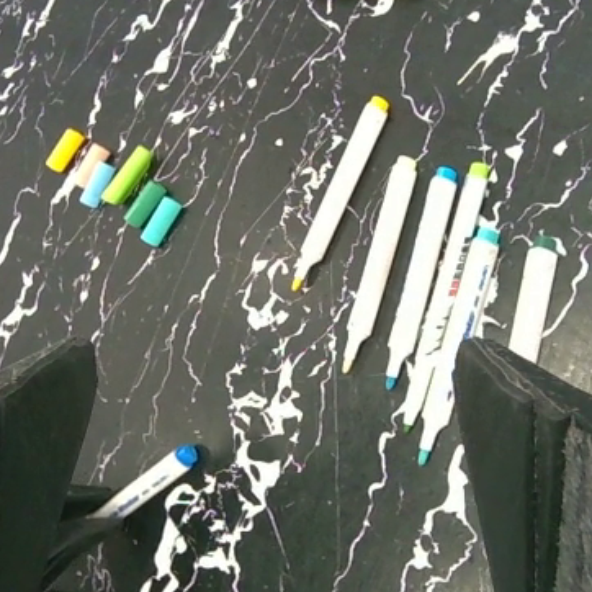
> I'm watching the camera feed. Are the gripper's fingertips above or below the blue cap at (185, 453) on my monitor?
Above.
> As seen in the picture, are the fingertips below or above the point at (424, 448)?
Above.
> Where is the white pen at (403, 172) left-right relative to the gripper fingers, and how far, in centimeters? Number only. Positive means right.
5.9
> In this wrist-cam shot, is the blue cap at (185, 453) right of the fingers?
Nope.
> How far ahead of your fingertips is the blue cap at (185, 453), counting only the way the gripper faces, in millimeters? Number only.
63
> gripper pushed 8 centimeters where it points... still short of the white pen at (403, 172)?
Yep.
